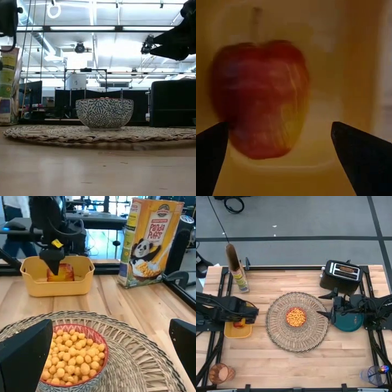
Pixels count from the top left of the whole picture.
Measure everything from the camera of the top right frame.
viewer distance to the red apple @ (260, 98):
9.7 centimetres.
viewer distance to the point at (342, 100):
16.9 centimetres.
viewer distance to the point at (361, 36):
15.0 centimetres.
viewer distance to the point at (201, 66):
13.7 centimetres.
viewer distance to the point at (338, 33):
15.0 centimetres.
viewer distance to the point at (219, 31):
14.5 centimetres.
